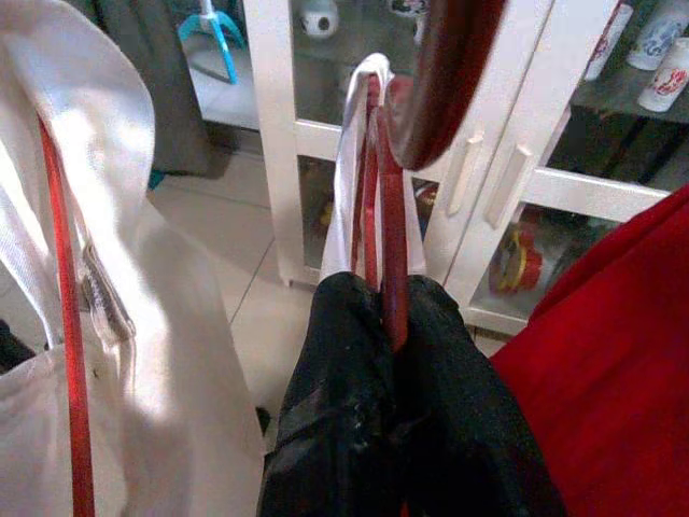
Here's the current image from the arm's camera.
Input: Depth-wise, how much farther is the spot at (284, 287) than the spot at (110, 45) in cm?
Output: It's 88.1 centimetres farther away.
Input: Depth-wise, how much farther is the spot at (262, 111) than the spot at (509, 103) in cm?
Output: It's 13.6 centimetres farther away.
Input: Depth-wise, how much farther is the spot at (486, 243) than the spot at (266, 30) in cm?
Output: It's 16.4 centimetres farther away.
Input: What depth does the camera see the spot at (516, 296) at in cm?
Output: Depth: 92.3 centimetres.
